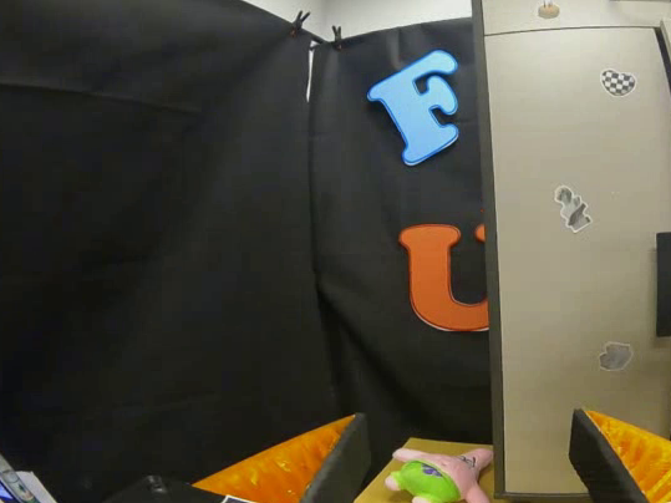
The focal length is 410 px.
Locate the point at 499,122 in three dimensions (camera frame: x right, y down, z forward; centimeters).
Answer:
(20.5, -19.5, 46.3)

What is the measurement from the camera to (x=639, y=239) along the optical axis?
0.380 metres

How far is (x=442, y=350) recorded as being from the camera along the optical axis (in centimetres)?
101.7

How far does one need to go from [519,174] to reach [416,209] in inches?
22.66

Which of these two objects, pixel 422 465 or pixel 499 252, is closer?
pixel 499 252

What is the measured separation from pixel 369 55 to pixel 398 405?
3.897 feet

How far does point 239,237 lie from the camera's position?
0.935m

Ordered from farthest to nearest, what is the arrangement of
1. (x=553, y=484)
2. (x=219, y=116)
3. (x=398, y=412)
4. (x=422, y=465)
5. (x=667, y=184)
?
(x=398, y=412), (x=219, y=116), (x=422, y=465), (x=553, y=484), (x=667, y=184)

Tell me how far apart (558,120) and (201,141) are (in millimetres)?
745

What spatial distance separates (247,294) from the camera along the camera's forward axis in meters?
0.939

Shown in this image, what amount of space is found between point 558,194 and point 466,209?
0.543 metres

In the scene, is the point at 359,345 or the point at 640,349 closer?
the point at 640,349

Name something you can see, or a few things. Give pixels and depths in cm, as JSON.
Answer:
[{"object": "tall shoe cabinet", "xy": [605, 217], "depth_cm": 40.1}]

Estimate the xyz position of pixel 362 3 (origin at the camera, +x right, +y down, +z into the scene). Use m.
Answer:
(0.011, -1.090, 1.293)

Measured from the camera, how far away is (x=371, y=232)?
1083 millimetres

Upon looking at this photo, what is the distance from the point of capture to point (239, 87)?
92.4 centimetres

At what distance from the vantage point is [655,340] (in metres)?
0.374

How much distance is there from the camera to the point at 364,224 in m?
1.091
